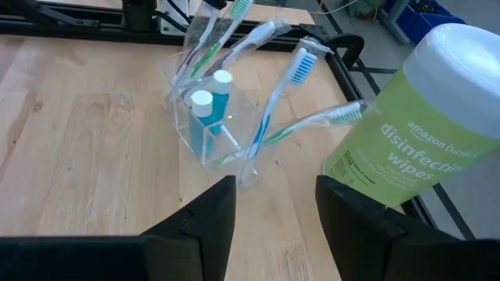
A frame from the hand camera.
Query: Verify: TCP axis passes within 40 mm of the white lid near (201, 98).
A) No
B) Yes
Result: A
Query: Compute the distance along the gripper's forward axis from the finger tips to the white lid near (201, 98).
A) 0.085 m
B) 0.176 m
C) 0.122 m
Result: B
